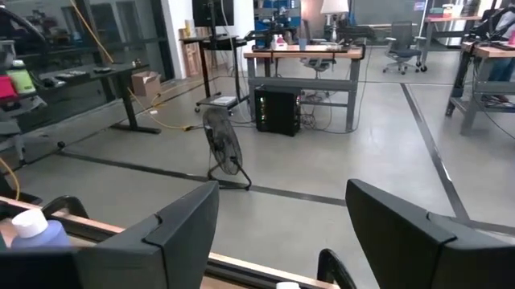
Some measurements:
> What lateral direction in this image must the white cap located at (29, 221) travel to become aligned with the gripper?
Right
> Gripper should avoid the white cap located at (29, 221). Up or down in the image?
Up
> Please indicate whether the gripper jaws are to the right or left of the blue bottle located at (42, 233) in the image.
Right
